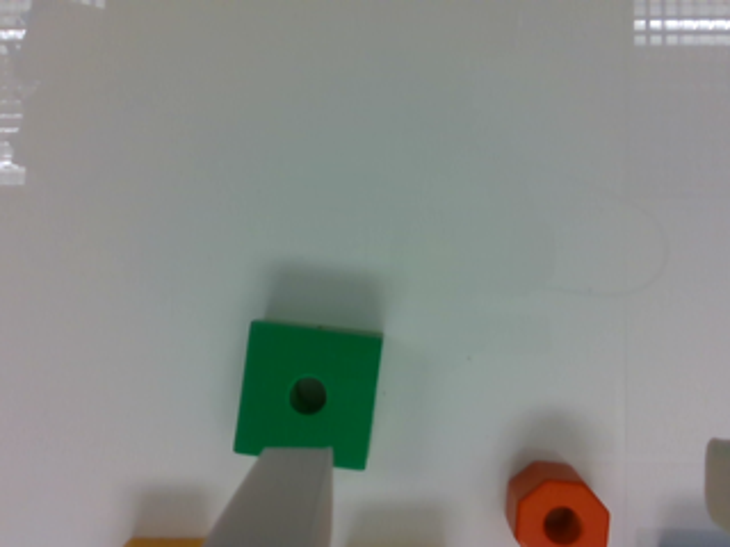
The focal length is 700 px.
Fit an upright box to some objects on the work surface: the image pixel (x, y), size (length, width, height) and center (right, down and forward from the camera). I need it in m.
- green square block: [304, 386]; [0.060, 0.060, 0.027]; [-0.025, 0.054, 0.326] m

